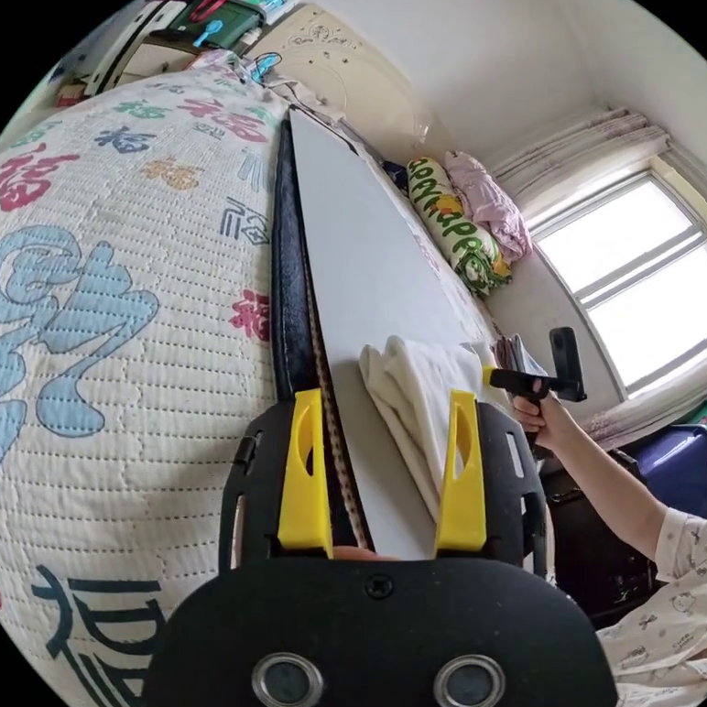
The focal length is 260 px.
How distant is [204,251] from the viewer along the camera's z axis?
32.2 cm

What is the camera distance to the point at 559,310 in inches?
84.12

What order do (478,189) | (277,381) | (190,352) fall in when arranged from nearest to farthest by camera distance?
(190,352)
(277,381)
(478,189)

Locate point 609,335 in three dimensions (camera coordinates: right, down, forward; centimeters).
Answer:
(269.9, -29.8, 189.5)

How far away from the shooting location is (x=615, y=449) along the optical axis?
1237mm

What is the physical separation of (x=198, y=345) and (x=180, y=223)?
0.206m

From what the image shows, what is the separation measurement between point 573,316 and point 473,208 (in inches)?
58.06

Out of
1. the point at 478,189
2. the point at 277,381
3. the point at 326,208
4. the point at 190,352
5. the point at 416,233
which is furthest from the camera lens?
the point at 478,189

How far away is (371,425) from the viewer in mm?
334

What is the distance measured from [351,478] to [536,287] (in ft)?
9.832

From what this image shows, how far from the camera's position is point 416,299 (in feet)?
2.441

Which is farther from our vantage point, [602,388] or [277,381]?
[602,388]

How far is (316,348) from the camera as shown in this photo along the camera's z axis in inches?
14.46

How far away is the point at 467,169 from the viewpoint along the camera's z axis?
223.6 centimetres

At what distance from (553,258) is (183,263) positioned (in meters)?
3.681

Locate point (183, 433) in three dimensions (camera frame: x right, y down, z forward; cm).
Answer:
(-15.6, 6.6, 20.1)

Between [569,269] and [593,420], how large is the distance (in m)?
1.902

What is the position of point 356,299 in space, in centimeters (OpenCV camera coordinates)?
(0.5, -10.5, 49.5)

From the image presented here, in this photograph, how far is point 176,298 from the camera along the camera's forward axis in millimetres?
261

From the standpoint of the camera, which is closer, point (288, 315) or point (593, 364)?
point (288, 315)

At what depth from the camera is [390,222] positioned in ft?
3.571

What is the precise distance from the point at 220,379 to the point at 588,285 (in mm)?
3463

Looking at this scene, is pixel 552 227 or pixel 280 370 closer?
pixel 280 370
